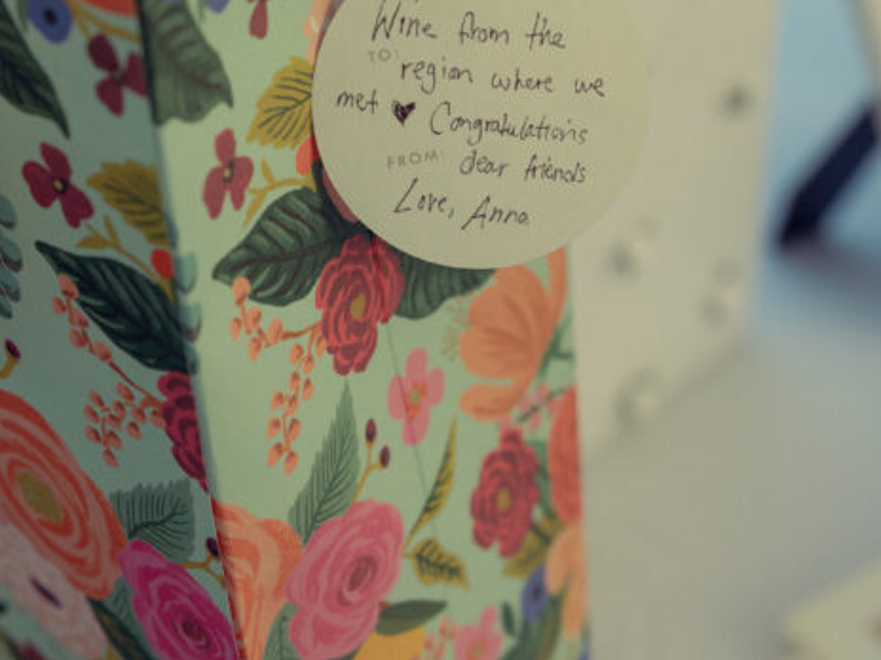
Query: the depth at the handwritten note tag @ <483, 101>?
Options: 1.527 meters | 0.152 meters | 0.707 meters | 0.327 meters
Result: 0.327 meters
